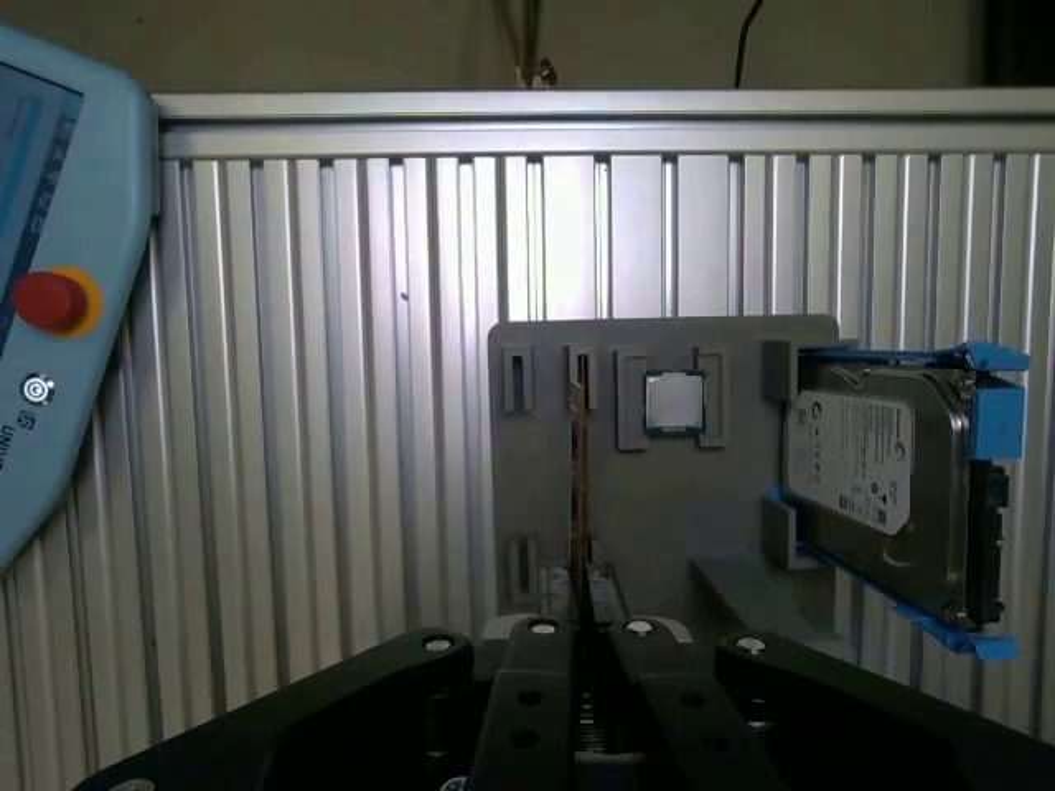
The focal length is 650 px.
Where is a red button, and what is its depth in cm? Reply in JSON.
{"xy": [50, 300], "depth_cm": 32.0}
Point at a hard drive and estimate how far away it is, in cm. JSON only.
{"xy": [899, 498], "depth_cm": 27.4}
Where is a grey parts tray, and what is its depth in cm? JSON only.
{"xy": [676, 501], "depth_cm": 38.4}
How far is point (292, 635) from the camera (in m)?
0.392
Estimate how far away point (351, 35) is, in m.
1.021
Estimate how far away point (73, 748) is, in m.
0.394
